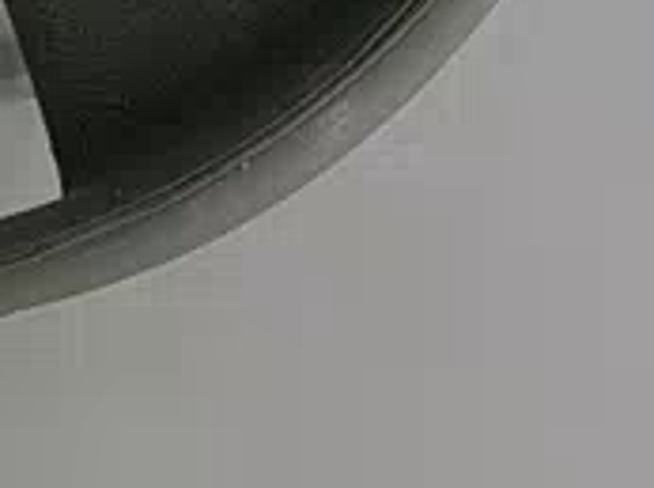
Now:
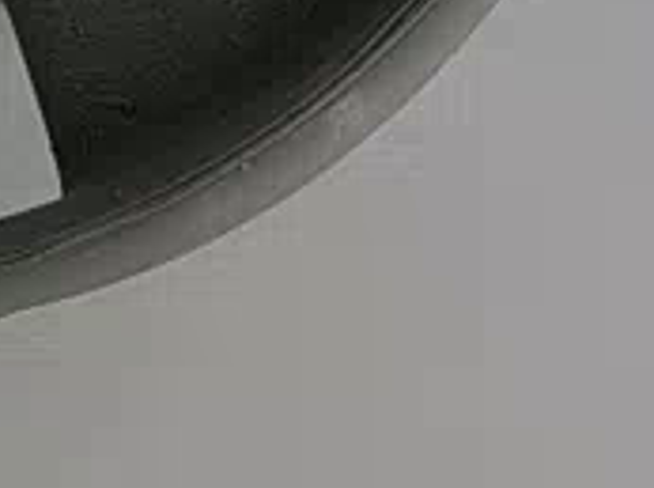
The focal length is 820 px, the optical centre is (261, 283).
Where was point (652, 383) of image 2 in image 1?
[595, 448]
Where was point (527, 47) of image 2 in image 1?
[488, 146]
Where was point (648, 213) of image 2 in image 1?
[593, 295]
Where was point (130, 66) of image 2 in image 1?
moved
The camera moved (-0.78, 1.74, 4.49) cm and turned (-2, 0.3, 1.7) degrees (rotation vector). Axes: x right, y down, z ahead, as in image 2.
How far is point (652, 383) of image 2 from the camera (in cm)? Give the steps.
Same point in image 1: (595, 448)
Lens distortion: small
Corrected for the turn = (595, 448) rotated by (2, -0.3, -1.7) degrees = (592, 408)
Disparity in x = 592 - 652 = -60 px
Pixels from centre = 592 - 261 = 331 px
Depth = (focal length * move right - pixels from centre * move ahead) / disparity = (820 * (-0.78) - 331 * 4.49) / (-60) = (-639.6 - 1486.19) / (-60) = -2125.79 / (-60) = 35.4 cm
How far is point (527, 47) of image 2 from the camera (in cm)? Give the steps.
Same point in image 1: (488, 146)
Lens distortion: small
Corrected for the turn = (488, 146) rotated by (2, -0.3, -1.7) degrees = (480, 110)
Disparity in y = 110 - 47 = 63 px
Pixels from centre = 110 - 283 = -173 px
Depth = (focal length * move down - pixels from centre * move ahead) / disparity = (820 * 1.74 - (-173) * 4.49) / 63 = (1426.8 - (-776.77)) / 63 = 2203.57 / 63 = 35.0 cm
